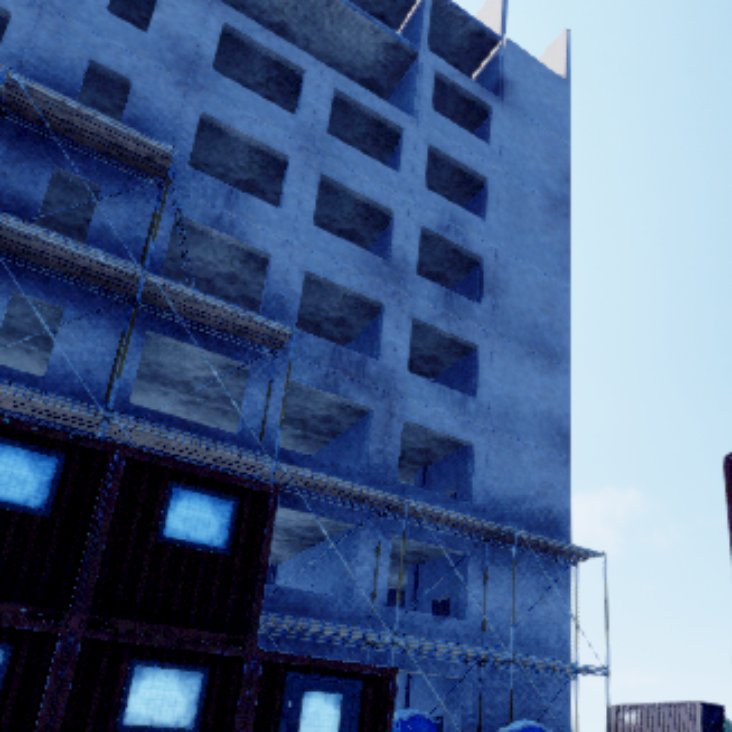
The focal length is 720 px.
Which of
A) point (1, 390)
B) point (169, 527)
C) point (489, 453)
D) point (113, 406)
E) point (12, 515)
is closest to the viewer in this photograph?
point (12, 515)

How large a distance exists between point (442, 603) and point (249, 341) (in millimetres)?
11966

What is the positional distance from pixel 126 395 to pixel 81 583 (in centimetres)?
1039

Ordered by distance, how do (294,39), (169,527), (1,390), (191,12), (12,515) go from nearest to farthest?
(12,515) → (169,527) → (1,390) → (191,12) → (294,39)

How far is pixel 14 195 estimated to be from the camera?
68.4ft

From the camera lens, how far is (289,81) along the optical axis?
29171 mm

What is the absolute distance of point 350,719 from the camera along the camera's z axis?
1065 centimetres

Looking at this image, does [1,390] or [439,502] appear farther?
[439,502]

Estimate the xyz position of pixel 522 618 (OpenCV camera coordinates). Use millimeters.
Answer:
(5206, 8417, 22298)

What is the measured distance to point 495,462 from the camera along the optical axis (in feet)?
81.4

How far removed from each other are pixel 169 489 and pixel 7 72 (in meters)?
13.8

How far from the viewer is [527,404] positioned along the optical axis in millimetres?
26703

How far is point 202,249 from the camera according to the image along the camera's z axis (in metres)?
25.0

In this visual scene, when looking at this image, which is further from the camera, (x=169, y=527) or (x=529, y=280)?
(x=529, y=280)

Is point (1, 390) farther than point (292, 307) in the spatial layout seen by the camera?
No

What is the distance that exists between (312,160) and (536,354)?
10.6 metres

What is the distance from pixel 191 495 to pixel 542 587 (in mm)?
16149

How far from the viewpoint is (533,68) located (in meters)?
35.7

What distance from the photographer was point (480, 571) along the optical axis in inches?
887

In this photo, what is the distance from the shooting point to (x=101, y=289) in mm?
20539

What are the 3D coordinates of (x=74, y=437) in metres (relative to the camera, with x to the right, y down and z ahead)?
(-4.02, 1.12, 10.78)

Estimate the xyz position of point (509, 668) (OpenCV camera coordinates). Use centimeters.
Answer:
(456, 966, 2123)

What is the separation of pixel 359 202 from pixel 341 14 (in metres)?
8.22
